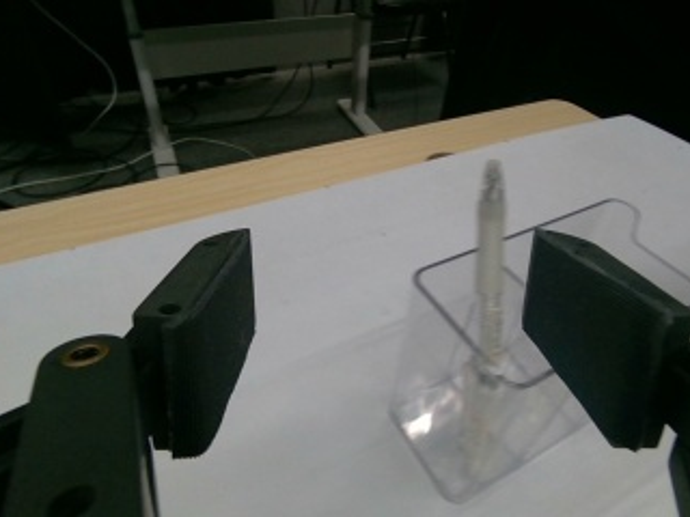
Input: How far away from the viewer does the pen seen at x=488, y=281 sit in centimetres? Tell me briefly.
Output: Close to 19.6 cm.
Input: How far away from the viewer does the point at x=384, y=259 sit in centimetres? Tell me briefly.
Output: Close to 33.7 cm.
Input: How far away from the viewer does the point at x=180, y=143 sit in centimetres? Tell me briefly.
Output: Close to 160.2 cm.
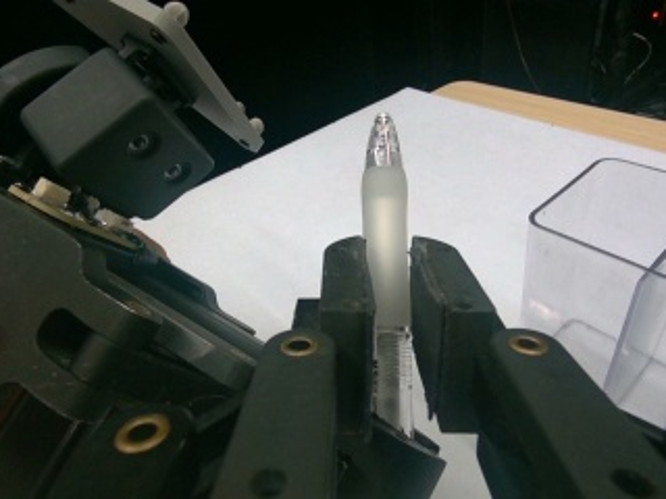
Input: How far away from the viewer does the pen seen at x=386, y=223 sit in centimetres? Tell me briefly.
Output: Close to 10.7 cm.
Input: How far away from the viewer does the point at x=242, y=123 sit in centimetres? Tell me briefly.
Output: Close to 14.1 cm.
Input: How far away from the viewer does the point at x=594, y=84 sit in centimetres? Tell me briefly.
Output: Close to 149.7 cm.
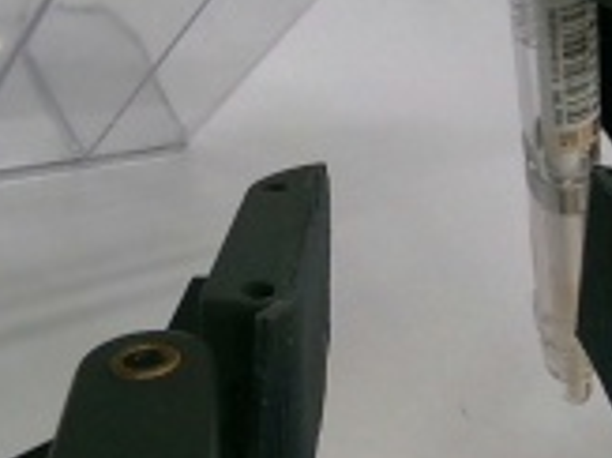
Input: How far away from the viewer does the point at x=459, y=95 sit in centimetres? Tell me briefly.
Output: Close to 41.0 cm.
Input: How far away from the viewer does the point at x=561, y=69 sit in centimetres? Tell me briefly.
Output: Close to 10.8 cm.
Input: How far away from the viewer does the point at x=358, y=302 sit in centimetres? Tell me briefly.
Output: Close to 27.9 cm.
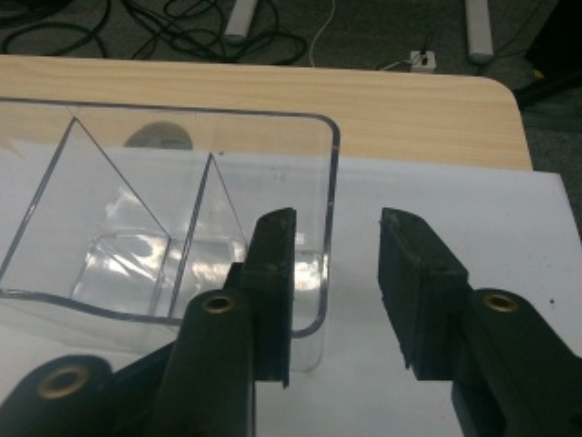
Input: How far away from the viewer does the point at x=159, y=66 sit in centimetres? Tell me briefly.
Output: Close to 30.2 cm.
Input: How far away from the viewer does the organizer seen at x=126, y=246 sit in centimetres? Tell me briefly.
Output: Close to 20.5 cm.
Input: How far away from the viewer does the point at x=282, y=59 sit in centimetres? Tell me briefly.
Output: Close to 117.3 cm.
